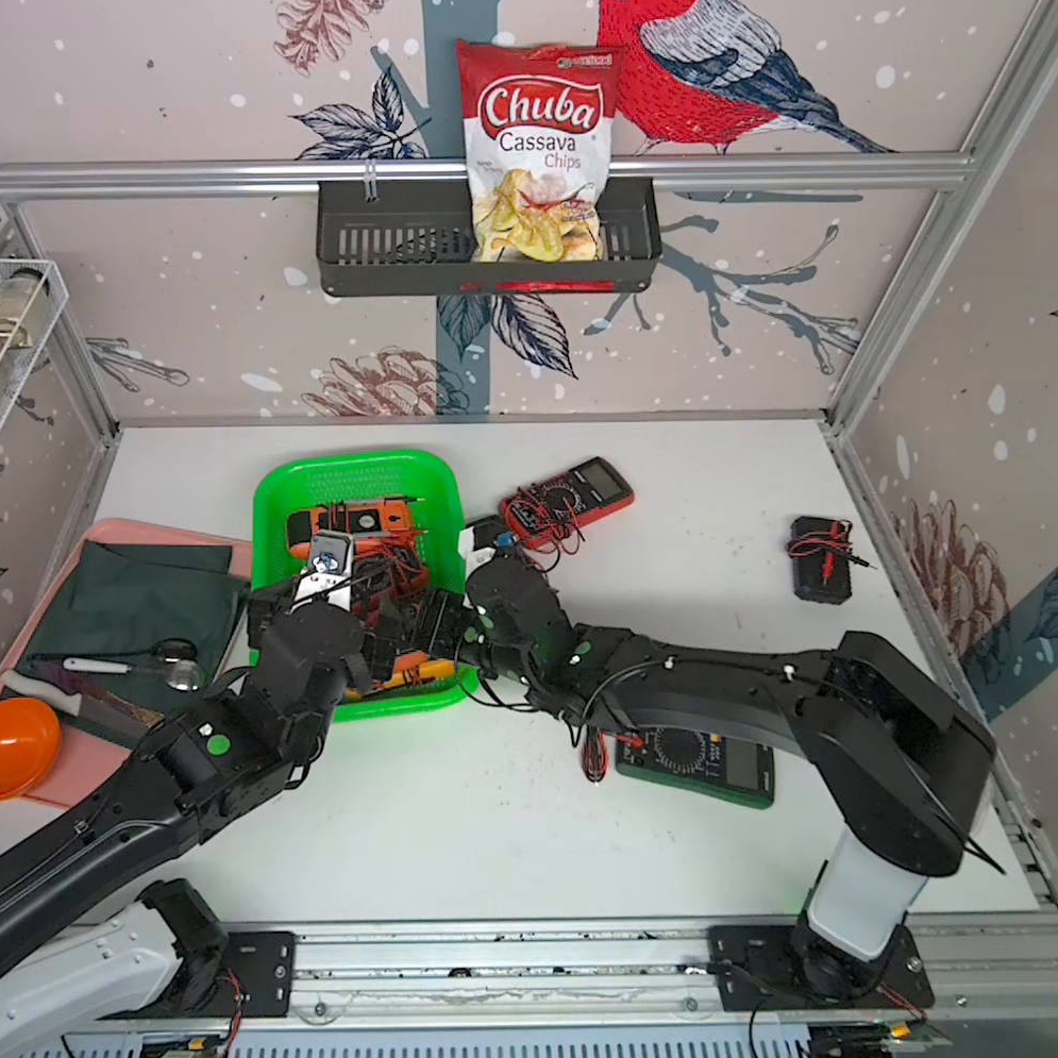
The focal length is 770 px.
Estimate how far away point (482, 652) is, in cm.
74.5
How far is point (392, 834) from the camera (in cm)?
83.9
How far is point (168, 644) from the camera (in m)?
0.980
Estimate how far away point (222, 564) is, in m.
1.052
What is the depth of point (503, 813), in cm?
85.3
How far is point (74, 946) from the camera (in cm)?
57.2
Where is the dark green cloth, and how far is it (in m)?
(111, 593), 1.018 m
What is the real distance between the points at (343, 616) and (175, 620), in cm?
49.8
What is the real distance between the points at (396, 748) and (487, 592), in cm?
31.1
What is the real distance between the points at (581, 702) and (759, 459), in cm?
69.5
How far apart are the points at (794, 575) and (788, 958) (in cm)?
46.7
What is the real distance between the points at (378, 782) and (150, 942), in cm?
31.4
